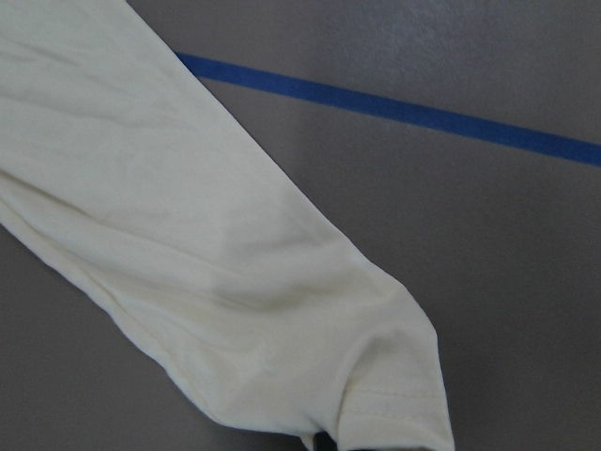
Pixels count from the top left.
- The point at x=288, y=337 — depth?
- 20.5 centimetres or so.
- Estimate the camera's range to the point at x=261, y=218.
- 21.1 centimetres from the camera.
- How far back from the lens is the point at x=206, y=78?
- The camera is 22.5 centimetres from the point at x=206, y=78.
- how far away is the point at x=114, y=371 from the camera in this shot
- I'd estimate 21.9 centimetres.
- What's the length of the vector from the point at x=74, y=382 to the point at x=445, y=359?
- roughly 18.5 centimetres
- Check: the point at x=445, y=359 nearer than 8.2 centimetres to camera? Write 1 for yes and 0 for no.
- 0
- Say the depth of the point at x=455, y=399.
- Its depth is about 20.4 centimetres.
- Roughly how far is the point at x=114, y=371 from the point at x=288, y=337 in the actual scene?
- Approximately 9.2 centimetres.
